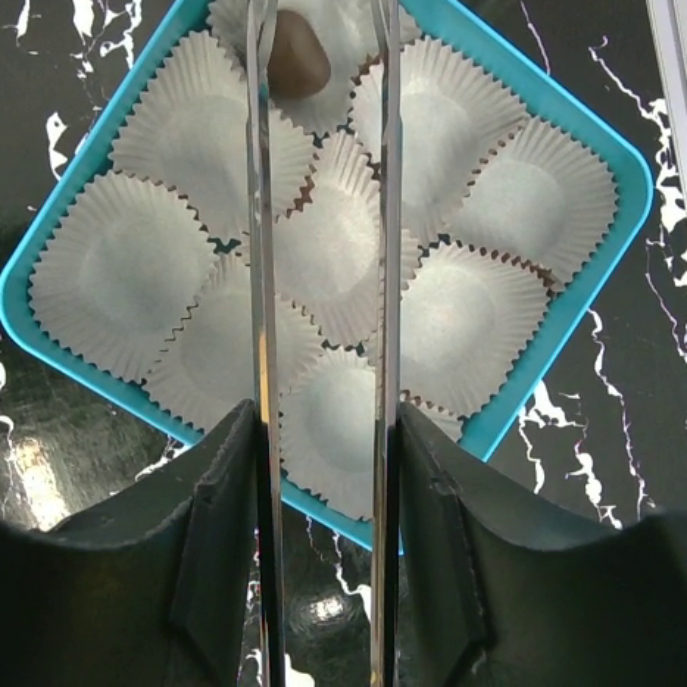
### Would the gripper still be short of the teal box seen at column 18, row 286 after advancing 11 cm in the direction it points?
No

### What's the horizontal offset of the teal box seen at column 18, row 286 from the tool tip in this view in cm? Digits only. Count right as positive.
-11.0

